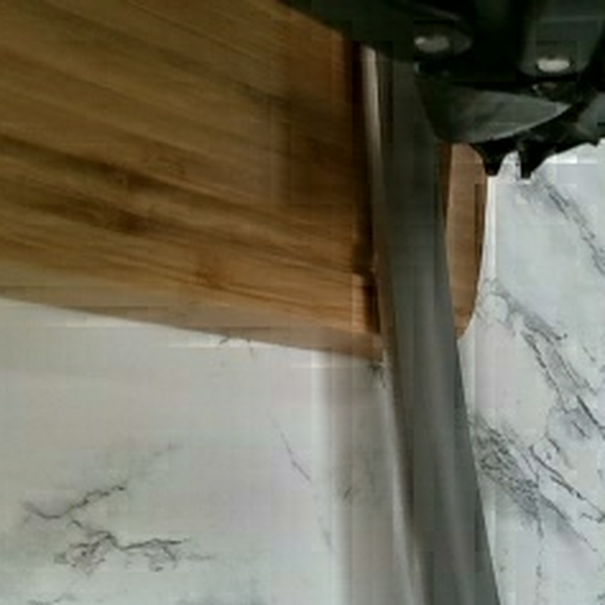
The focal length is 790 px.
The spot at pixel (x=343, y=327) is 2 centimeters above the counter.
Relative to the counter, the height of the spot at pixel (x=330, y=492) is 0 centimeters.
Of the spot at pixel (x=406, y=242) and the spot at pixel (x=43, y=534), the spot at pixel (x=406, y=242) is higher.
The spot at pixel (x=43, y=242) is 2 centimeters above the counter.
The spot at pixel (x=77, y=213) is 2 centimeters above the counter.
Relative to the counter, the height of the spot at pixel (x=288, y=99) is 2 centimeters.
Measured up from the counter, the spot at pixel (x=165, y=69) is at 2 centimeters.
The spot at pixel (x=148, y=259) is 2 centimeters above the counter.
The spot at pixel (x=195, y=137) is 2 centimeters above the counter.
